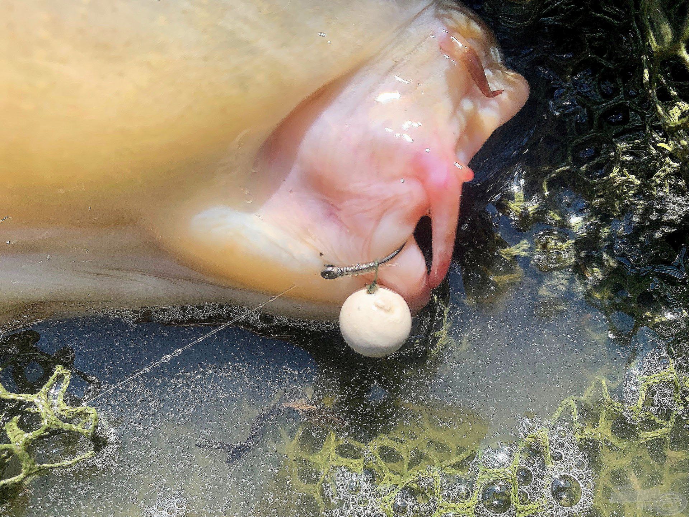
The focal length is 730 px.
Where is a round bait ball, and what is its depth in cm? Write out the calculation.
Position in the image: (375, 321)
Edges: (340, 319), (411, 324)
Apparent span = sqrt((411 - 340)^2 + (324 - 319)^2) = 71 px
Actual span: about 1.5 cm
Distance from the camera = focal length * actual span / apparent span = 730 * 1.5 / 71 = 15.4 cm
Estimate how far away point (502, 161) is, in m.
0.189
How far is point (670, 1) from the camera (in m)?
0.159
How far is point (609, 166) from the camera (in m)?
0.180
